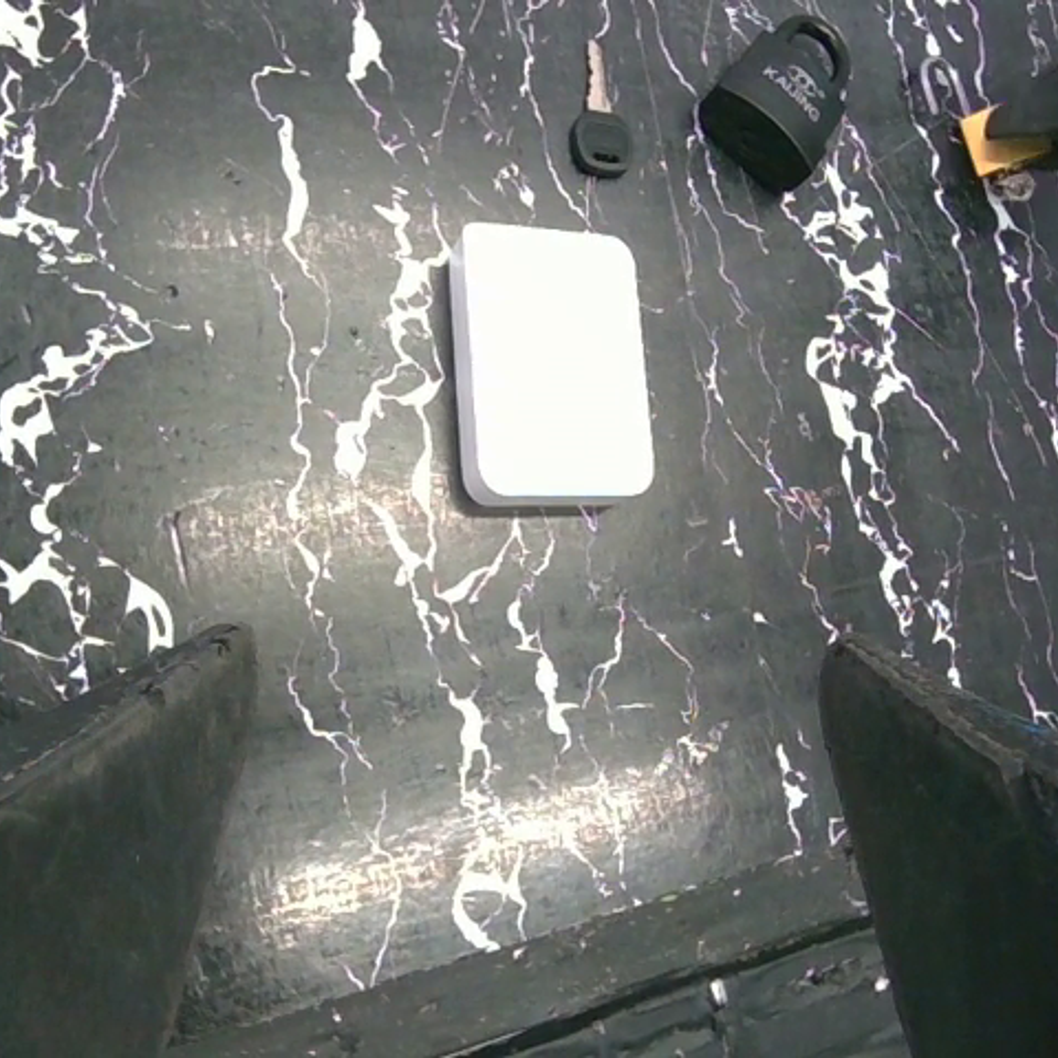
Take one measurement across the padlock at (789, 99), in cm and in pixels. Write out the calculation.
True size ≈ 5.2 cm
Edges: (741, 57), (830, 135)
Size in pixels = √((830 - 741)² + (135 - 57)²) = 118 px
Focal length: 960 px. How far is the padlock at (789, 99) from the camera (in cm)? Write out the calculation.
Distance from the camera = focal length · true size / size in pixels = 960 · 5.2 / 118 = 42.3 cm
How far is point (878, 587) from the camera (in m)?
0.420
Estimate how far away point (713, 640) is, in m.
0.386
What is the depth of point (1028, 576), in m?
0.453
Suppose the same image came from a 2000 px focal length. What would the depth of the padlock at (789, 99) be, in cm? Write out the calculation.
Distance from the camera = focal length · true size / size in pixels = 2000 · 5.2 / 118 = 88.1 cm
